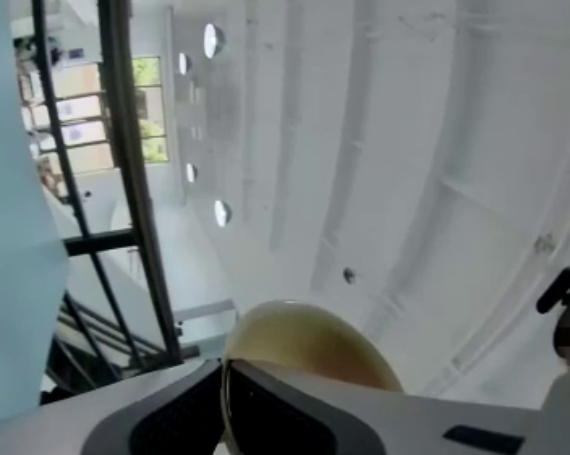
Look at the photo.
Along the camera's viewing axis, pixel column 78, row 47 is 437.6 cm out.
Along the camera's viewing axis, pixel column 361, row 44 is 291.3 cm out.
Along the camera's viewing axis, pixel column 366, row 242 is 355.7 cm out.
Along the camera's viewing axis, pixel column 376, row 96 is 305.5 cm out.
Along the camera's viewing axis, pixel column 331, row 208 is 400.0 cm out.
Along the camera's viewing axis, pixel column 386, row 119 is 301.1 cm out.
